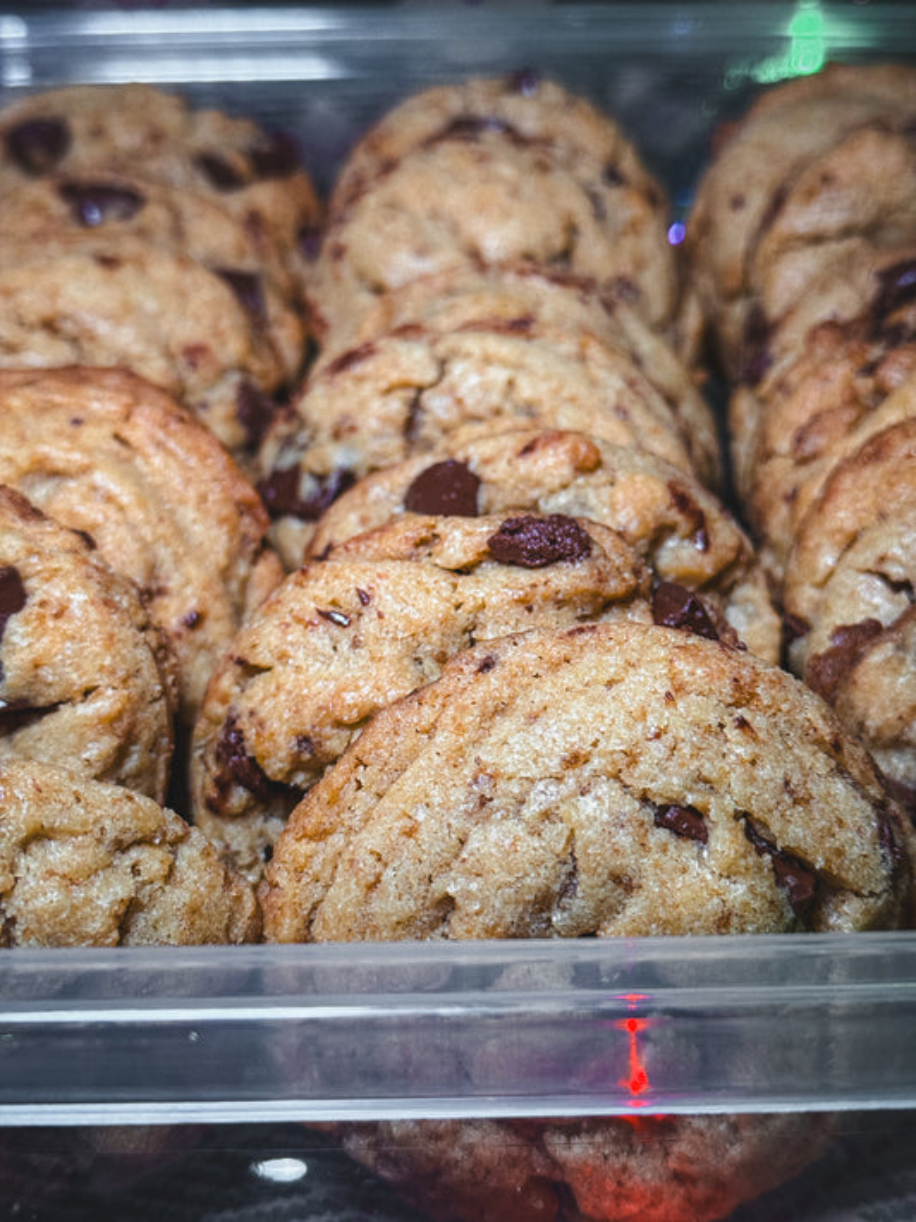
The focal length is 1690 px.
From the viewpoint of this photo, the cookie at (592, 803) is 8.2 in away.
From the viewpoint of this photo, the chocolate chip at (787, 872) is 8.2 in away.
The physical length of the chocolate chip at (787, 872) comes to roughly 0.6 in.
